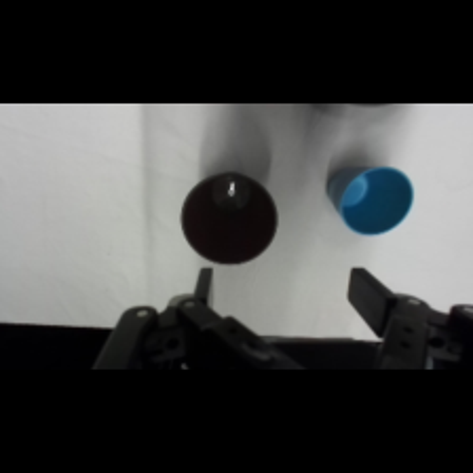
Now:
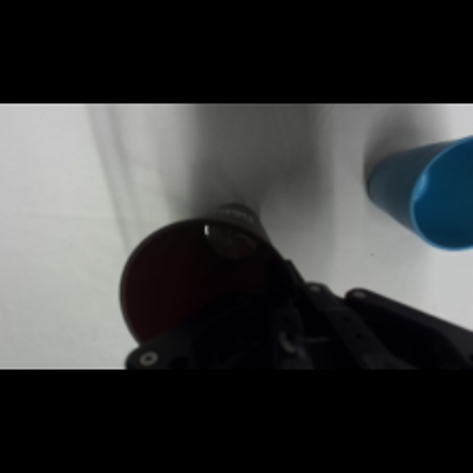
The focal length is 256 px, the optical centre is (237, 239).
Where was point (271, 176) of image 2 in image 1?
[264, 163]
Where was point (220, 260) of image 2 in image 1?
[215, 214]
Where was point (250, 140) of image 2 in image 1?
[255, 134]
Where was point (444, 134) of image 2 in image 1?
[384, 163]
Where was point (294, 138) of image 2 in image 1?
[285, 141]
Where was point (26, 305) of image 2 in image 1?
[61, 216]
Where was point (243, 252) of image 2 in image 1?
[233, 212]
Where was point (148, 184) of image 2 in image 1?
[176, 148]
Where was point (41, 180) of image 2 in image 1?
[97, 125]
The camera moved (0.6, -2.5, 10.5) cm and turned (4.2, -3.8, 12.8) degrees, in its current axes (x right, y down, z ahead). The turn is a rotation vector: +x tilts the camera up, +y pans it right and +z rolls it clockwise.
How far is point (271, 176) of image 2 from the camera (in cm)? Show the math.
Match in image 1: (264, 163)
Lens distortion: small
Without the rotation = (264, 163) rotated by (-4.2, 3.8, -12.8) degrees = (265, 177)
Shift in x = 265 - 271 = -6 px, too small to triangulate
Depth by eye ~ 24.5 cm
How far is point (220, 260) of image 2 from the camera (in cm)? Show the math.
Match in image 1: (215, 214)
Lens distortion: small
Without the rotation = (215, 214) rotated by (-4.2, 3.8, -12.8) degrees = (229, 236)
Shift in y = 236 - 260 = -24 px
Pixels from centre = 236 - 239 = -3 px
Depth = (focal length * move down - pixels from centre * move ahead) / shift = (256 * (-2.5) - (-3) * 10.5) / (-24) = (-640 - (-31.5)) / (-24) = -608.5 / (-24) = 25.4 cm
